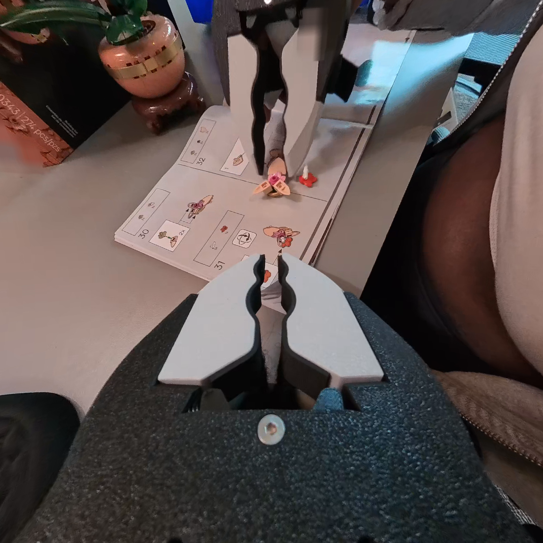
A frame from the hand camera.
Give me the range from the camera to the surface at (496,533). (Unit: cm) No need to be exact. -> 4 cm.
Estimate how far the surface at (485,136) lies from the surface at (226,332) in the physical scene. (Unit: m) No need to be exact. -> 0.26 m.
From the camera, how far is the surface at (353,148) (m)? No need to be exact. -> 0.21 m.
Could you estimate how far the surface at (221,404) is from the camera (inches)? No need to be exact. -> 2 in.
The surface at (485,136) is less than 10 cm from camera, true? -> Nope.
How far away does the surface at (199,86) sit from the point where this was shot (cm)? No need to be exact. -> 30 cm.
